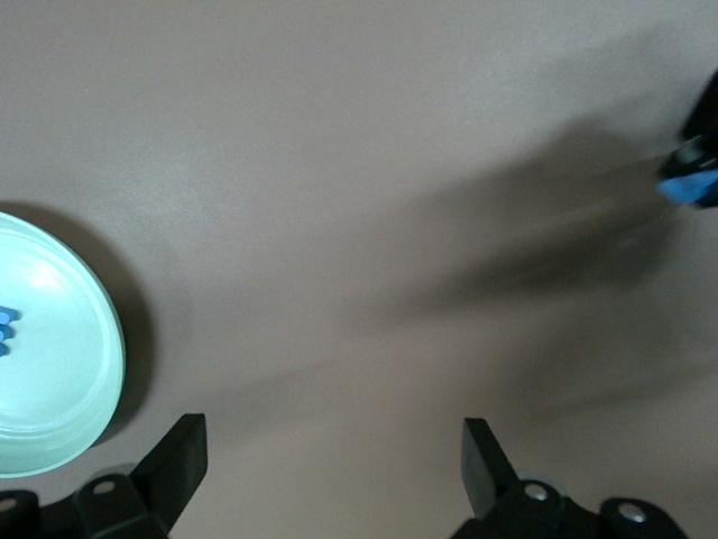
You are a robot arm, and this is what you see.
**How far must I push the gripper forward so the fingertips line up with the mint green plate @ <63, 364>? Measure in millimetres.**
156

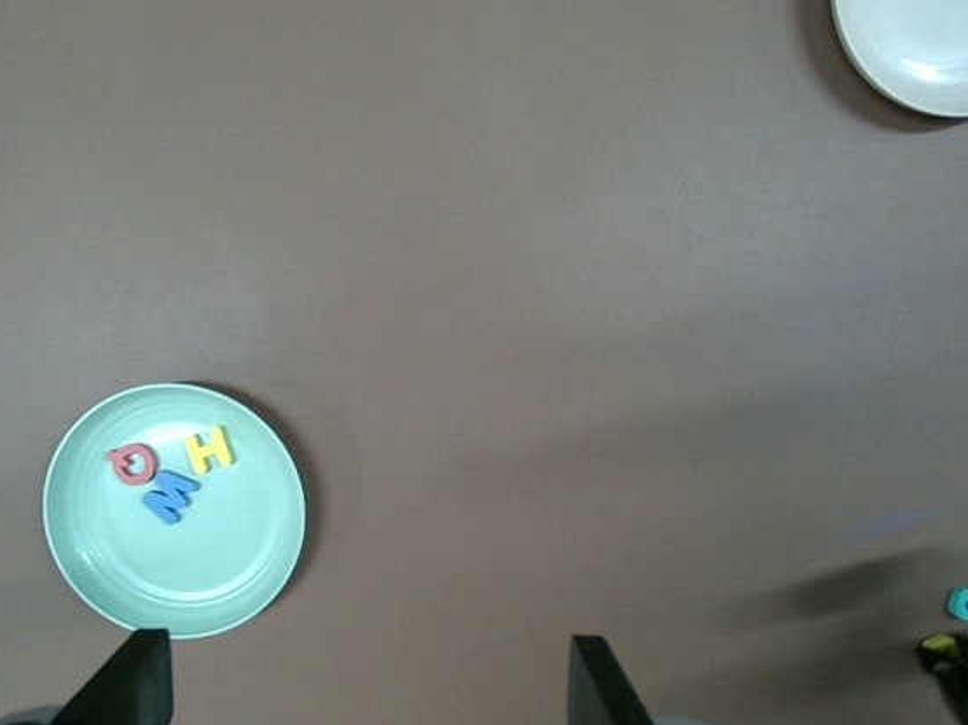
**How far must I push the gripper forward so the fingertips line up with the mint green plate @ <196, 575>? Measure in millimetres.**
368

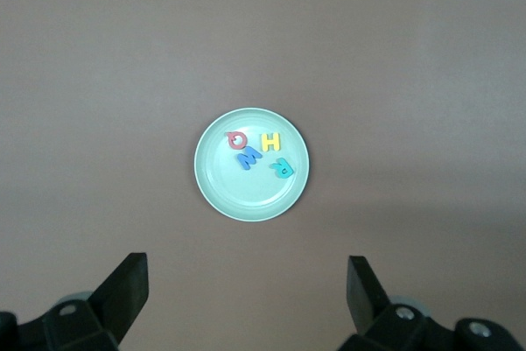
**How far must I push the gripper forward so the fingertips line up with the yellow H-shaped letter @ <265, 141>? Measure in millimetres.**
447

